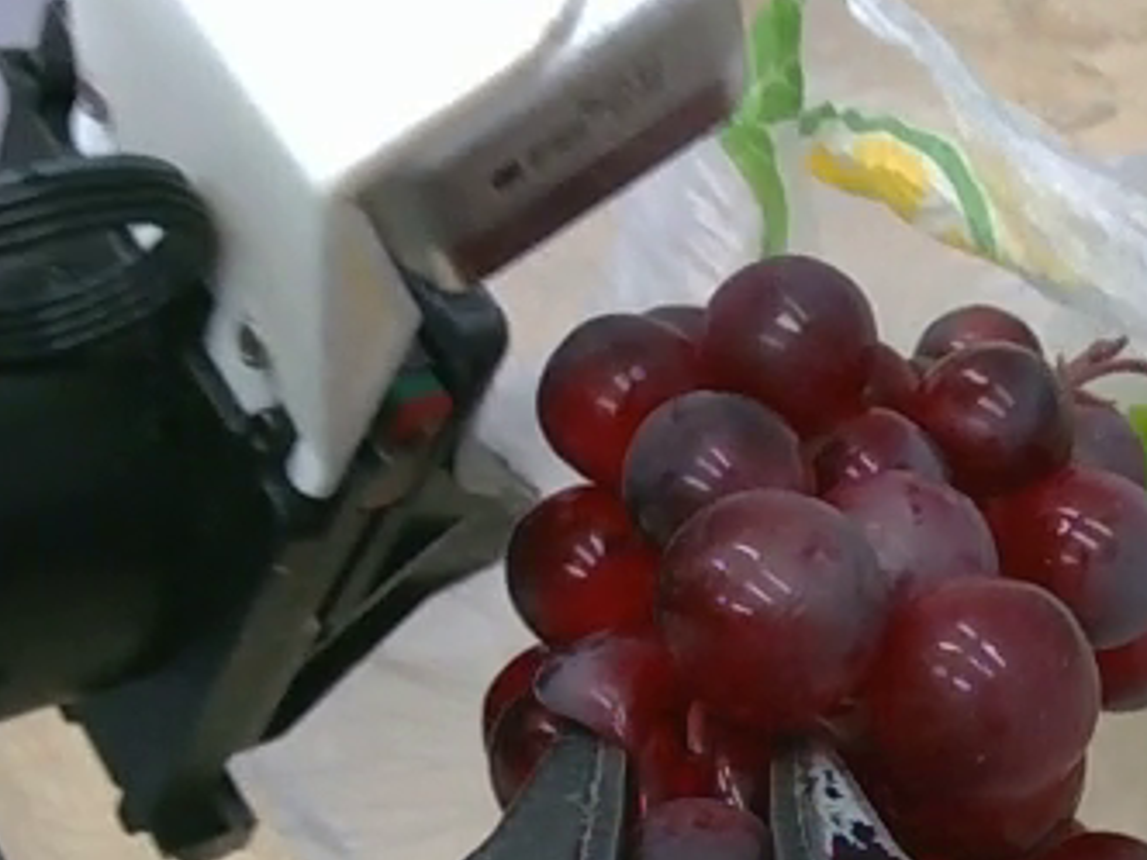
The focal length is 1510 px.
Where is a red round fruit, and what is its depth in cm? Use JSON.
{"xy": [768, 599], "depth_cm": 12.2}
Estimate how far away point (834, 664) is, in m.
0.124
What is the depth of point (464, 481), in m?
0.238
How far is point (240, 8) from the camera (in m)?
0.131
